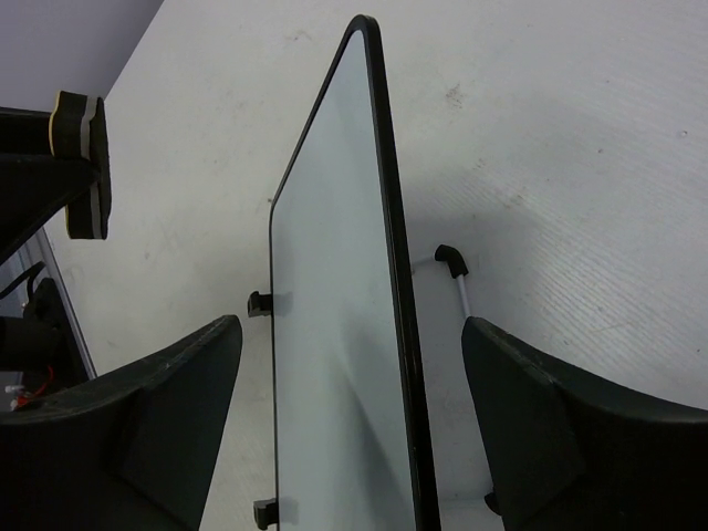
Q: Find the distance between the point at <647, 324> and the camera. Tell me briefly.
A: The point at <647, 324> lies at roughly 22 centimetres from the camera.
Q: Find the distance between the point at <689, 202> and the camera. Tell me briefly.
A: The point at <689, 202> lies at roughly 22 centimetres from the camera.
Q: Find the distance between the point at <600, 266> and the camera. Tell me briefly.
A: The point at <600, 266> lies at roughly 24 centimetres from the camera.
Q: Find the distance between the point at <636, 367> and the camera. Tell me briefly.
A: The point at <636, 367> lies at roughly 22 centimetres from the camera.
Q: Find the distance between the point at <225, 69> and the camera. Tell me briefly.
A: The point at <225, 69> lies at roughly 47 centimetres from the camera.
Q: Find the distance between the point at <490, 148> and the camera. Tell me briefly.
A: The point at <490, 148> lies at roughly 29 centimetres from the camera.
